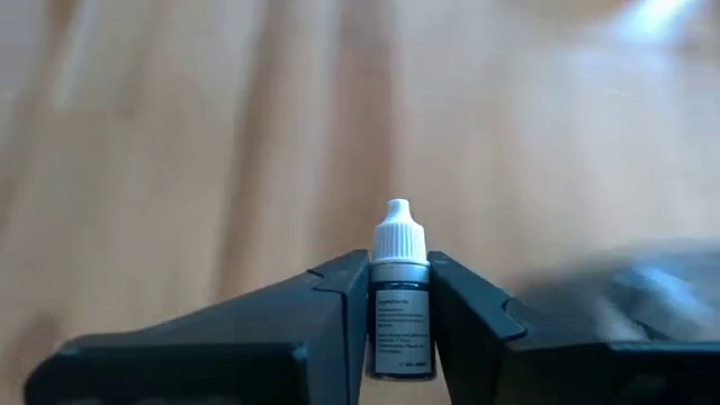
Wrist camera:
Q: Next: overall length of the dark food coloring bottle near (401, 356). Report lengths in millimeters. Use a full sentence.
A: At full length, the dark food coloring bottle near (401, 356) measures close to 50 mm.
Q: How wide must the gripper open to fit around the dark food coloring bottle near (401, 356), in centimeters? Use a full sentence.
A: A gripper closing on the dark food coloring bottle near (401, 356) needs an opening of about 1.4 cm.
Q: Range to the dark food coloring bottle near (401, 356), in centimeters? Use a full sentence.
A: The z-distance from the camera to the dark food coloring bottle near (401, 356) is 8.1 cm.
